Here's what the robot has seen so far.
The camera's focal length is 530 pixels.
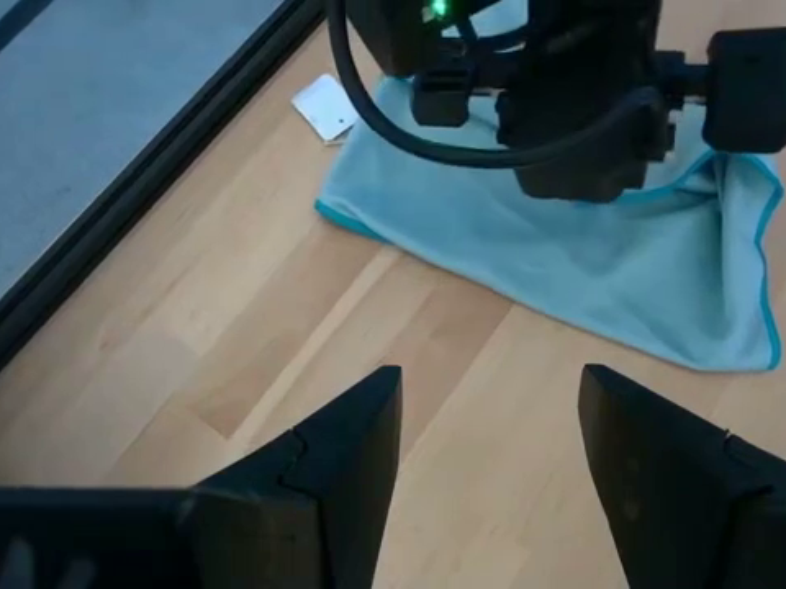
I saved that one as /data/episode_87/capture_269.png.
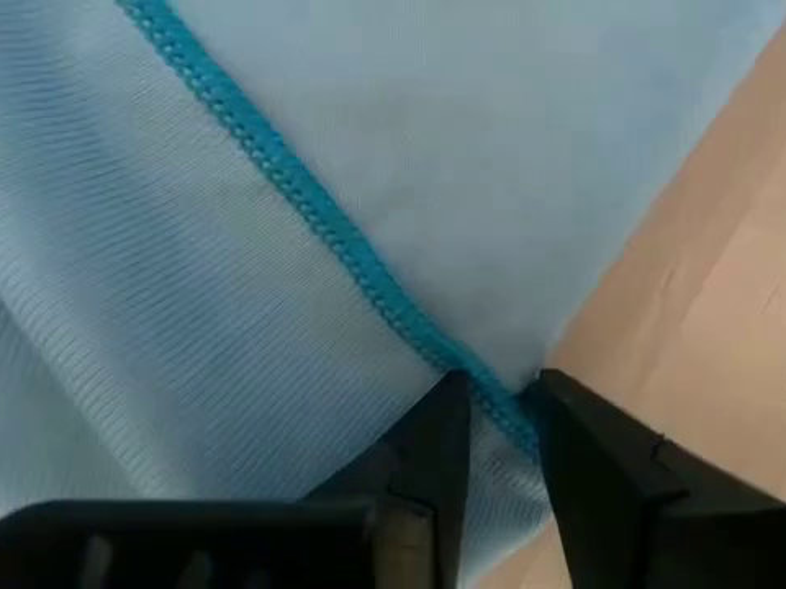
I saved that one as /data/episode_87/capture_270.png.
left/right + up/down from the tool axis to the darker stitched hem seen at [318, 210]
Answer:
Left by 3.5 cm, up by 3.7 cm
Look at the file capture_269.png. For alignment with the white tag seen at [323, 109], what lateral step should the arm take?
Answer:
Left by 9.7 cm
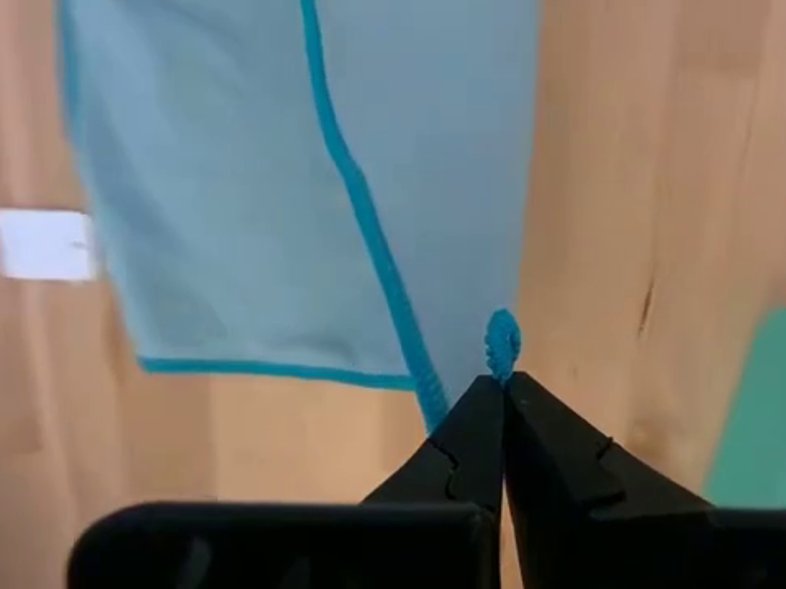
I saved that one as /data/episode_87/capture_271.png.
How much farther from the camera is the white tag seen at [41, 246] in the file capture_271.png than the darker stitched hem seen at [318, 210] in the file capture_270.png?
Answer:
16.8 cm
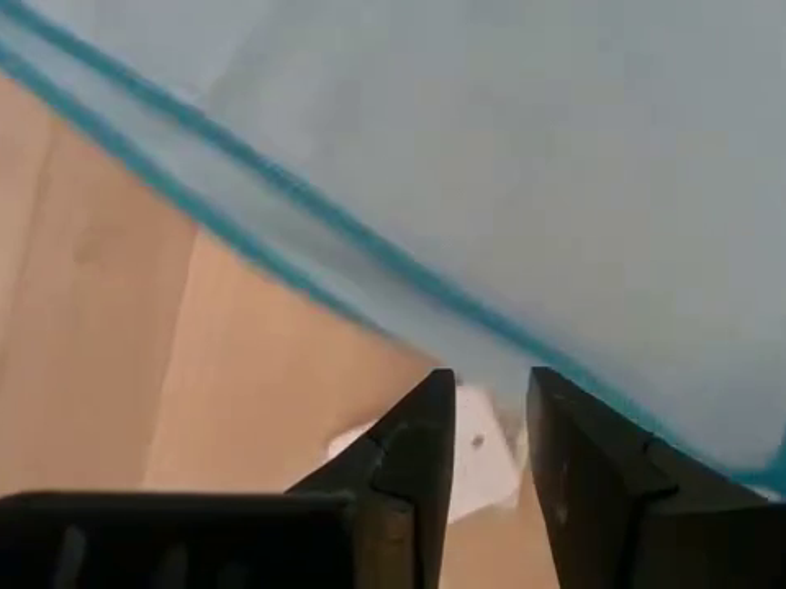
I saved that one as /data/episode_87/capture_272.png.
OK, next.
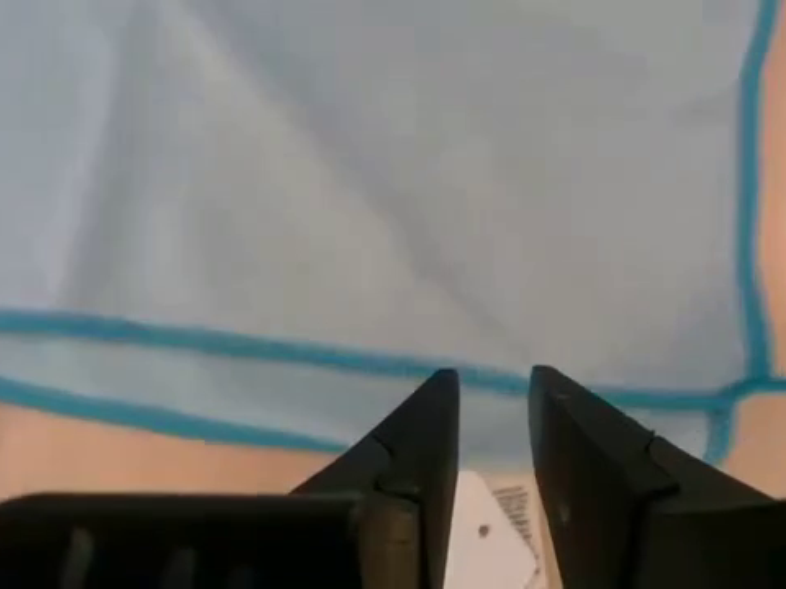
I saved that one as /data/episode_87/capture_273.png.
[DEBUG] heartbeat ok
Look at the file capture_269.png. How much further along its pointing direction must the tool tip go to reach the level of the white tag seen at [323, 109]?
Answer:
30.1 cm
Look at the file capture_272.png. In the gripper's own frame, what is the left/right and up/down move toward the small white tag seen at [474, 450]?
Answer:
Left by 0.2 cm, down by 4.1 cm
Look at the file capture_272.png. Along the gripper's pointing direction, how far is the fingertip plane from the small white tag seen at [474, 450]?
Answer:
3.7 cm
